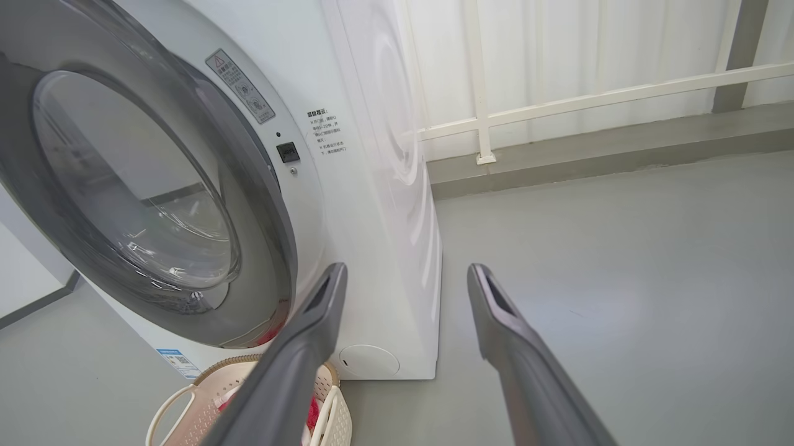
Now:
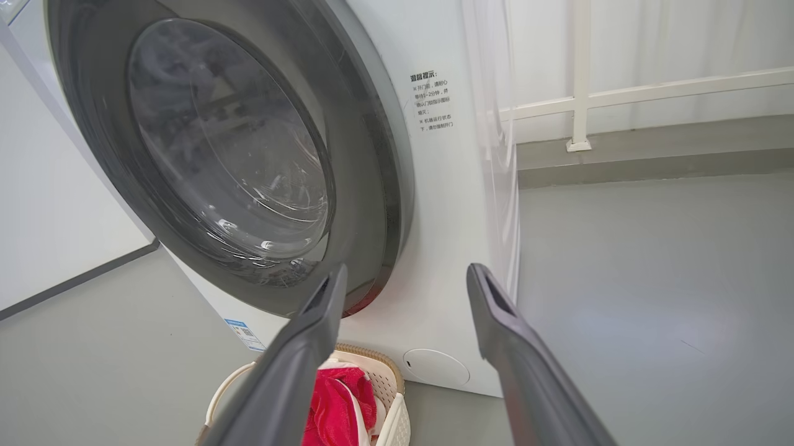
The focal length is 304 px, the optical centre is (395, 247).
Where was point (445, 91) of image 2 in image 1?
[336, 124]
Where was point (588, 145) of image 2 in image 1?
[493, 158]
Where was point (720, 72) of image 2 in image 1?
[590, 92]
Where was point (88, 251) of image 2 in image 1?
out of view
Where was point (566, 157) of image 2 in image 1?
[476, 169]
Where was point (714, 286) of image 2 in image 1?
[594, 265]
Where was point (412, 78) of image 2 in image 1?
[308, 114]
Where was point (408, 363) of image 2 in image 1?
[345, 362]
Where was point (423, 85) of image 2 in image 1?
[318, 119]
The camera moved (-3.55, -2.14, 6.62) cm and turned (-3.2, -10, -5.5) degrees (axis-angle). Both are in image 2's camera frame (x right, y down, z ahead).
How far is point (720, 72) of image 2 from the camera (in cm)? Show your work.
Same point in image 1: (590, 92)
Lens distortion: too large to triangulate
Depth by eye: about 88.4 cm
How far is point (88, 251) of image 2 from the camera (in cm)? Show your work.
Same point in image 1: out of view, so can't triangulate
Depth by eye: about 156.3 cm
